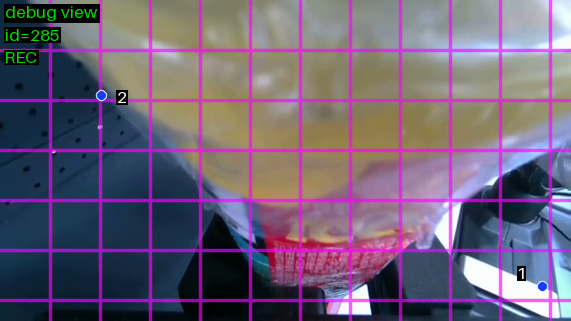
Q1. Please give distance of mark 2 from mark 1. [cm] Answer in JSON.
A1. {"estimate_cm": 63.4}

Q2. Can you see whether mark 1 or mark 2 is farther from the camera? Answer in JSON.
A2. {"estimate": "mark 1"}

